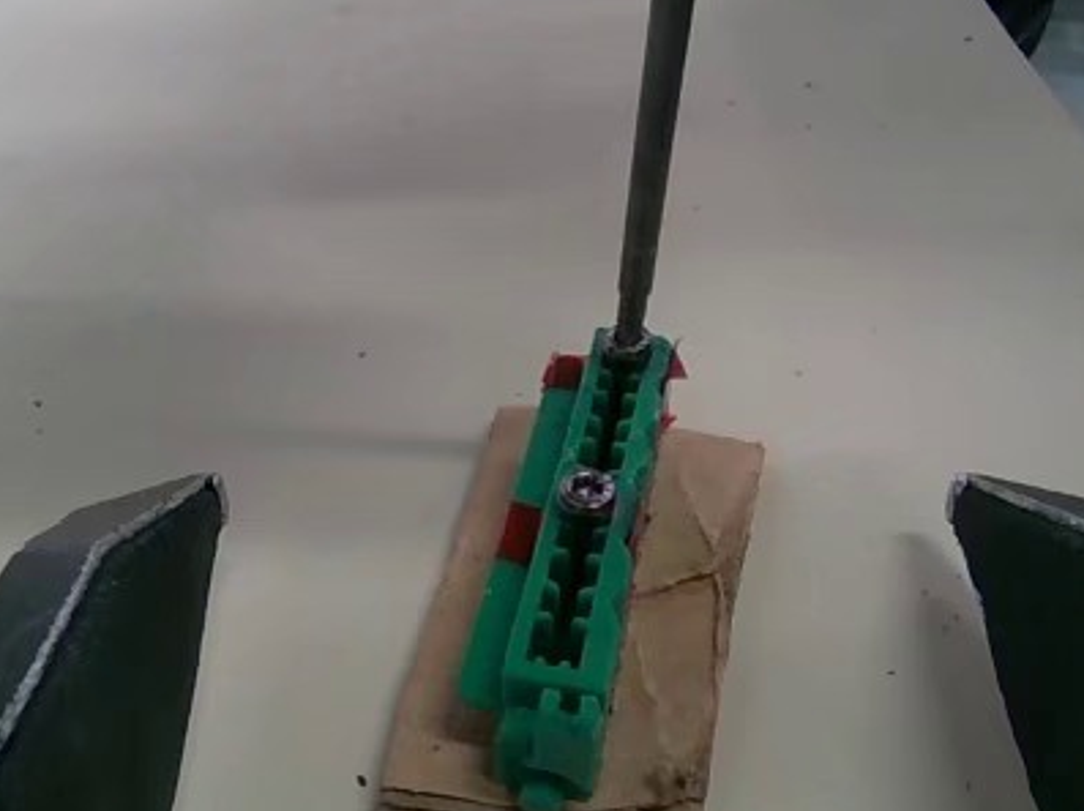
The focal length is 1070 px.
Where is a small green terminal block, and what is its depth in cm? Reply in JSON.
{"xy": [550, 623], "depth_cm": 8.8}
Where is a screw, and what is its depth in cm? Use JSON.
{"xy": [588, 490], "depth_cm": 9.3}
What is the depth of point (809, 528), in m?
0.104
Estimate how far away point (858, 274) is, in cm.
13.2
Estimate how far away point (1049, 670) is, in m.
0.082
